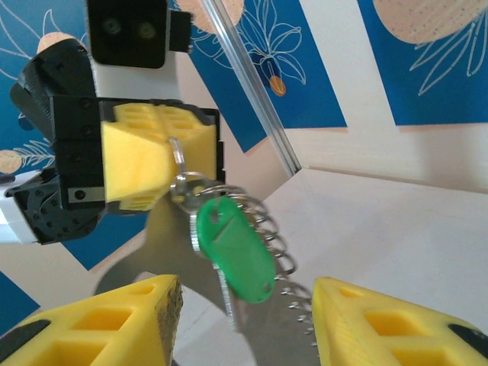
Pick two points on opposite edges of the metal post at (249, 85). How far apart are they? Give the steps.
Actual size ~ 5.7 cm
Endpoints: (243, 89), (261, 80)
Apparent size = sqrt((261 - 243)**2 + (89 - 80)**2) = 20 px
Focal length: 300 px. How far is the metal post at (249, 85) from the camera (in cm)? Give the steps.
Distance = focal length * actual size / apparent size = 300 * 5.7 / 20 = 85.5 cm
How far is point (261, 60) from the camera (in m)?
0.80
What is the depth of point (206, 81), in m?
0.82
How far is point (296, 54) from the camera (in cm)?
69.1
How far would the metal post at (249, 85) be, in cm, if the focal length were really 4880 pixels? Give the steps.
Distance = focal length * actual size / apparent size = 4880 * 5.7 / 20 = 1390.8 cm
